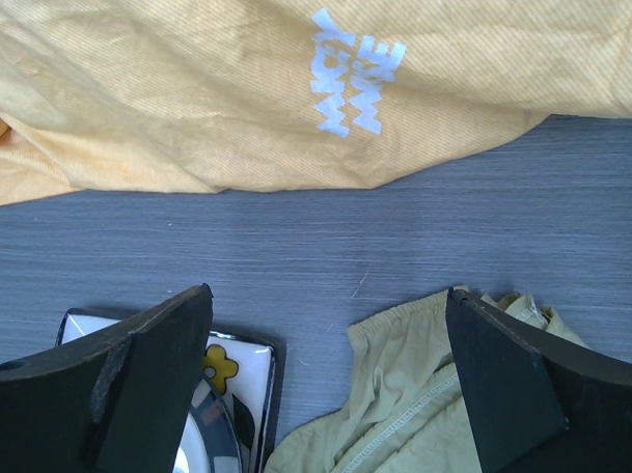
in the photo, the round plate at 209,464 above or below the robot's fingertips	below
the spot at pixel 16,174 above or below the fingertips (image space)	above
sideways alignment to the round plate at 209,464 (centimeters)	left: 9.6
